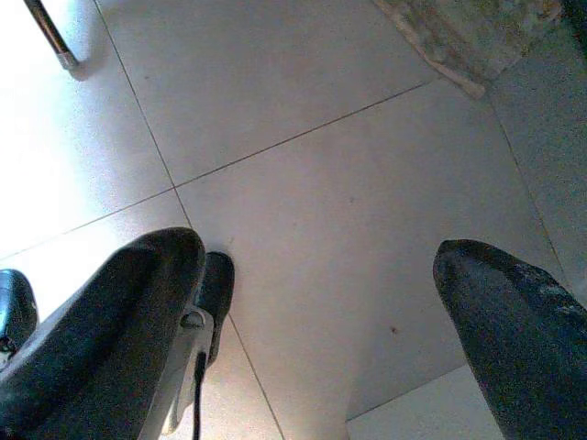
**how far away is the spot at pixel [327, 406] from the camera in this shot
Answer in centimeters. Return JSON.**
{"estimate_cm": 64.8}

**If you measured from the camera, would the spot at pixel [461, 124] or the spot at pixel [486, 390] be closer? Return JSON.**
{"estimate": "spot at pixel [486, 390]"}

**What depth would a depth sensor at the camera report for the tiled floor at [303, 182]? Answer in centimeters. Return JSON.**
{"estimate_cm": 63.4}

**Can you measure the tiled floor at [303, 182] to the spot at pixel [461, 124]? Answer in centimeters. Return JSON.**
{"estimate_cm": 30.0}

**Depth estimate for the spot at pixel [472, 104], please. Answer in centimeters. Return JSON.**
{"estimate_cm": 65.3}

